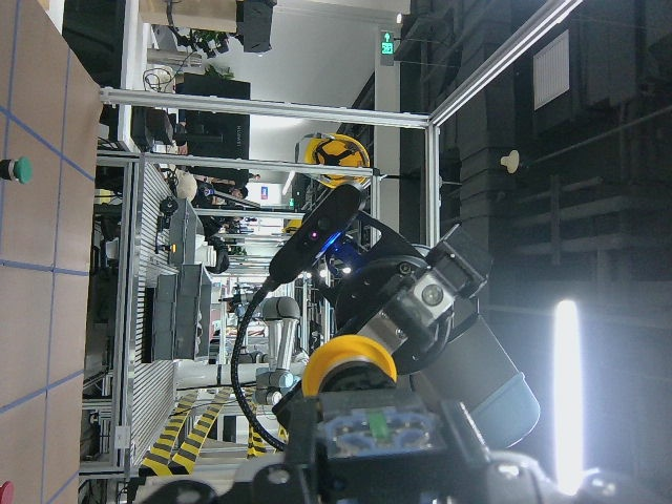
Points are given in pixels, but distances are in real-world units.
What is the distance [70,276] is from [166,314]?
0.758 metres

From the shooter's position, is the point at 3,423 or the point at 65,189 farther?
the point at 65,189

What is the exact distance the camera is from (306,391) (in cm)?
24.7

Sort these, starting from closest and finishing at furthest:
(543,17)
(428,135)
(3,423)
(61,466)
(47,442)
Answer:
1. (3,423)
2. (543,17)
3. (47,442)
4. (61,466)
5. (428,135)

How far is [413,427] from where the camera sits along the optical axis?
5.49 inches

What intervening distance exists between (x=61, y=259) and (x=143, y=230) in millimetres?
663

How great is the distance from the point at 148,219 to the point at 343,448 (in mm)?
1783

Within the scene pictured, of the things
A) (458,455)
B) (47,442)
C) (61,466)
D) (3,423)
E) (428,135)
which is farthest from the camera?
(428,135)

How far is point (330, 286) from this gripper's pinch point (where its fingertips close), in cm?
19.8

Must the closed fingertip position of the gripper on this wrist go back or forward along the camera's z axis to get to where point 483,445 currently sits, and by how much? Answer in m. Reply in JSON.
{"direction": "back", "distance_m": 0.031}

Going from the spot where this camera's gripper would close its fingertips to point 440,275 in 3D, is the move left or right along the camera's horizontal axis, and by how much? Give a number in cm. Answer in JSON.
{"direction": "right", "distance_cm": 4.0}

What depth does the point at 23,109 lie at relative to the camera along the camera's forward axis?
33.01 inches

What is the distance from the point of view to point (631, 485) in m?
0.109

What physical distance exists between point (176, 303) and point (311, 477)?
185.4 cm

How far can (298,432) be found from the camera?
0.143m

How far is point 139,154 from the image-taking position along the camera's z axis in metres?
1.661

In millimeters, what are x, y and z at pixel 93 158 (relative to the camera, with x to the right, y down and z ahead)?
(-625, -245, 1242)

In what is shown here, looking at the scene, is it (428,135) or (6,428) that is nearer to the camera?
(6,428)

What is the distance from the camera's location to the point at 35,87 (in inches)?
34.75

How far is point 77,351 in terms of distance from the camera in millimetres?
1162

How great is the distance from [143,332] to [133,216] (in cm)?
43.4

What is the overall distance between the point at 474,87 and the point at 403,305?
1.034m

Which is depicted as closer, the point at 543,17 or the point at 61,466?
the point at 543,17

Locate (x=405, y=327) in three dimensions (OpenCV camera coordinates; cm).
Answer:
(3.6, 3.9, 25.9)

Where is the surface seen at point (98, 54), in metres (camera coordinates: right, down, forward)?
(-0.881, -0.732, 1.779)

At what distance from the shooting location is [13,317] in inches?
32.70

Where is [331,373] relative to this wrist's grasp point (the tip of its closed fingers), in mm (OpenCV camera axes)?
(-16, -1, 69)
